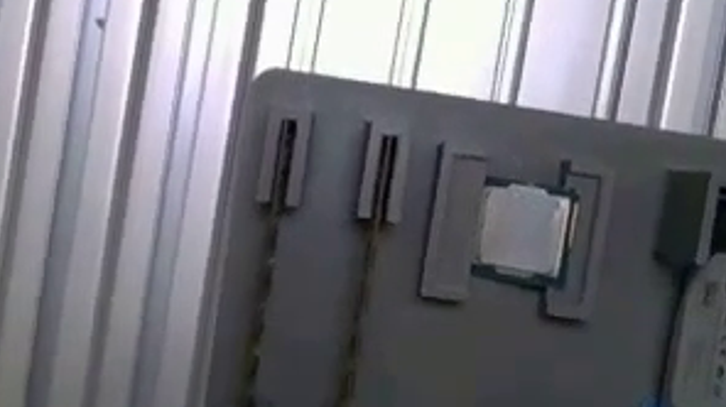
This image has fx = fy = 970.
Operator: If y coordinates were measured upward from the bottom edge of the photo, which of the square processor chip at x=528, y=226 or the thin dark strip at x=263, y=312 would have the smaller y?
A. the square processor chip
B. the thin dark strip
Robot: B
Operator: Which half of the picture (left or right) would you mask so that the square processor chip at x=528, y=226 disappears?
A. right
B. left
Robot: A
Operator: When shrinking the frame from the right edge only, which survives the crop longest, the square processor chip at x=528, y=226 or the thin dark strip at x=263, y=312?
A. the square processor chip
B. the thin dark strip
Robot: B
